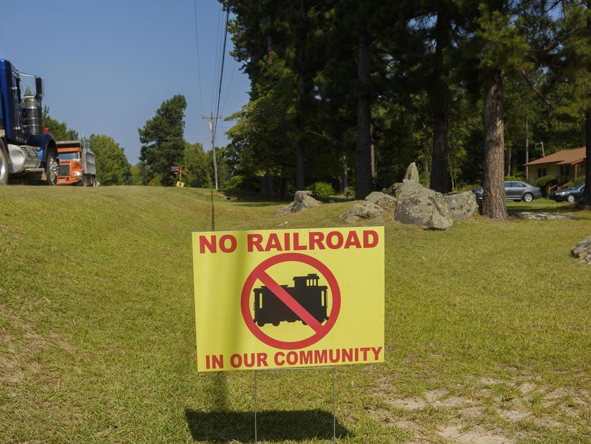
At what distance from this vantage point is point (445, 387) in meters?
5.60

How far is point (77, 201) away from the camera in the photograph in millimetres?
14204

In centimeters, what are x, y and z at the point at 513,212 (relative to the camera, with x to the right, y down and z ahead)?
(847, -38, 2266)

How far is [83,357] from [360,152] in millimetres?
21836

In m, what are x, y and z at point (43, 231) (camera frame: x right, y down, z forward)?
(-4.29, 0.17, 10.02)

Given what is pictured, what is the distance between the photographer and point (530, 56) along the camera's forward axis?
1805cm

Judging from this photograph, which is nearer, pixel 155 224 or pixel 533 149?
pixel 155 224

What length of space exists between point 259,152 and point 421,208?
78.8 ft

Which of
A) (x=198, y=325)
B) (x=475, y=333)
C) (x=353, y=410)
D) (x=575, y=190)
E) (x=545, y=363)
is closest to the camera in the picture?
(x=198, y=325)

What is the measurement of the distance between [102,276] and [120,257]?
5.47 feet

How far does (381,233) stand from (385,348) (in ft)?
10.1

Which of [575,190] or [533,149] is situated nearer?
[575,190]

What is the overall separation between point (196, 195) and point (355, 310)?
3047 cm

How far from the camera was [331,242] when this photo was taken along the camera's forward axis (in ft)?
13.5

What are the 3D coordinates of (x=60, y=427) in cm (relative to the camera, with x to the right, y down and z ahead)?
(-180, 158, 450)

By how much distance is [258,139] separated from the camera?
39008 mm

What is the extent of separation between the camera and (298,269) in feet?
13.5

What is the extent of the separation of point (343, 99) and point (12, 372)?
2481 centimetres

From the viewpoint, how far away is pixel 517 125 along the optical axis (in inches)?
1681

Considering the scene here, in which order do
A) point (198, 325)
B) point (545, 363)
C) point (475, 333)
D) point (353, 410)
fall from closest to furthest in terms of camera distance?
point (198, 325) < point (353, 410) < point (545, 363) < point (475, 333)

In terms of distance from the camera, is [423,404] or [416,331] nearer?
[423,404]

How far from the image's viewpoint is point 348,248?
4.15m

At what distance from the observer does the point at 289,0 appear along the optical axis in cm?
3276
